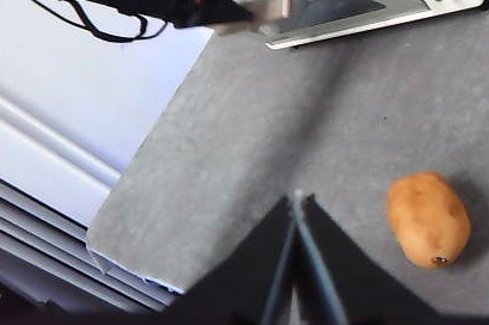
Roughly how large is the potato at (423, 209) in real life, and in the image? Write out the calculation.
Real span ≈ 8.0 cm
Edges: (407, 176), (451, 263)
Span in the image = √((451 − 407)² + (263 − 176)²) = 97 px
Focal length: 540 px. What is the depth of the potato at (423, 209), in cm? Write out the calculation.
Distance from the camera = focal length × real span / span in the image = 540 × 8.0 / 97 = 44.5 cm
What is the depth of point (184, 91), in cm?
101.3
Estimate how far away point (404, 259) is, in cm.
48.8
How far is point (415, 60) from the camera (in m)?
0.640
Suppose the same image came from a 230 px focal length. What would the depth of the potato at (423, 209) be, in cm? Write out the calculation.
Distance from the camera = focal length × real span / span in the image = 230 × 8.0 / 97 = 19.0 cm
